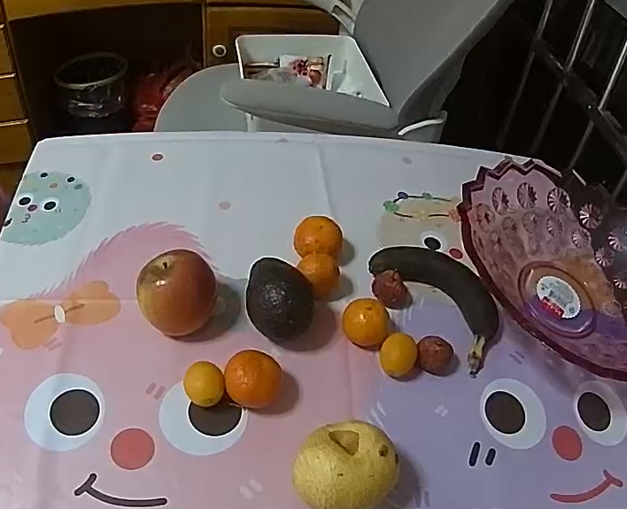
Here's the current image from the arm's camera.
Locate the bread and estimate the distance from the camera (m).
I can't spot any bread.
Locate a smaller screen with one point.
I can't see the smaller screen here.
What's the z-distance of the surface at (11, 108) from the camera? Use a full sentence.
The distance from the camera to the surface at (11, 108) is 1.299 m.
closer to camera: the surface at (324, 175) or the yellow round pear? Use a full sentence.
Comparing how far the surface at (324, 175) and the yellow round pear are from the camera, the nearer is the yellow round pear.
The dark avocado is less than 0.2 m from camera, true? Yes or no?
No
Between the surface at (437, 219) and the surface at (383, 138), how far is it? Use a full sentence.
The actual distance between the surface at (383, 138) and the surface at (437, 219) is close to 0.147 m.
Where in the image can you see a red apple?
(176, 290)
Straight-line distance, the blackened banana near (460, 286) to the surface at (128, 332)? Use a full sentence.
The segment joining the blackened banana near (460, 286) and the surface at (128, 332) has a length of 0.300 m.
